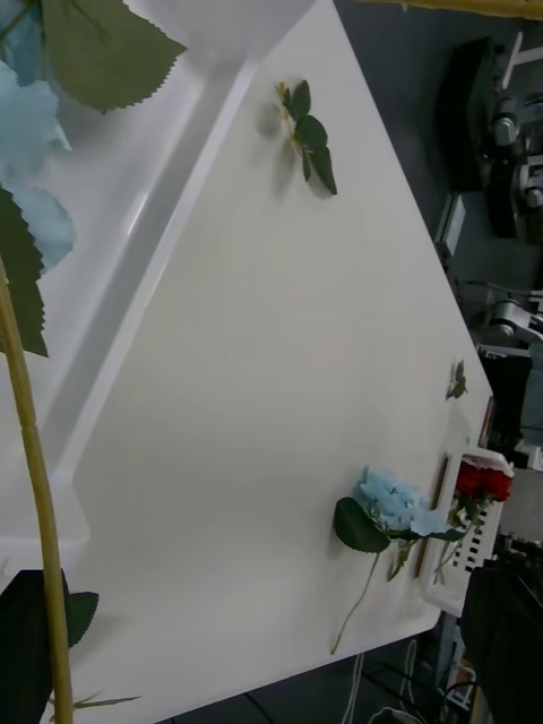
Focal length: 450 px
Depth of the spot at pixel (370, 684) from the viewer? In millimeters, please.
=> 3106 mm
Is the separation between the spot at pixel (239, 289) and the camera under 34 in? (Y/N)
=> Y
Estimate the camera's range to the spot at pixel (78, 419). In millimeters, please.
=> 261 mm
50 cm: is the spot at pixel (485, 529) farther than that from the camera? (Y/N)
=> Y
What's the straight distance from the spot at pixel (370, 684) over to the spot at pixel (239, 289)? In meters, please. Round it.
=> 3.65 m
